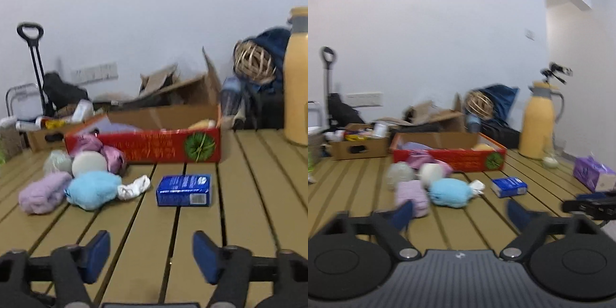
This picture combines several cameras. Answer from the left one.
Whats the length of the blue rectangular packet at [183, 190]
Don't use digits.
eight centimetres
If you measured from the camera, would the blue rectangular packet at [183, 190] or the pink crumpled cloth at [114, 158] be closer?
the blue rectangular packet
